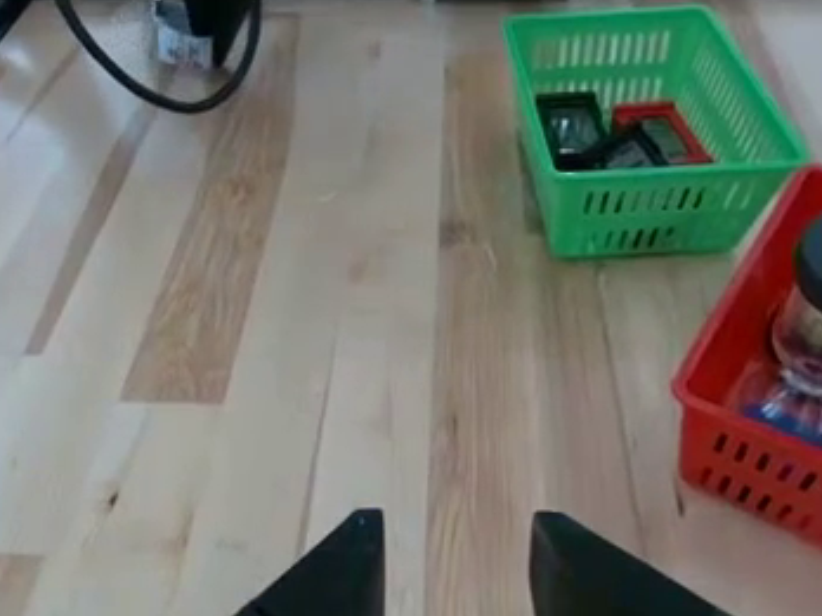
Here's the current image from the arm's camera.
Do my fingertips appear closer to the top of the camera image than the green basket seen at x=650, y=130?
no

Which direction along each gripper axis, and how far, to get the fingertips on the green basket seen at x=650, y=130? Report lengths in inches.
5 right, then 2 up, then 14 forward

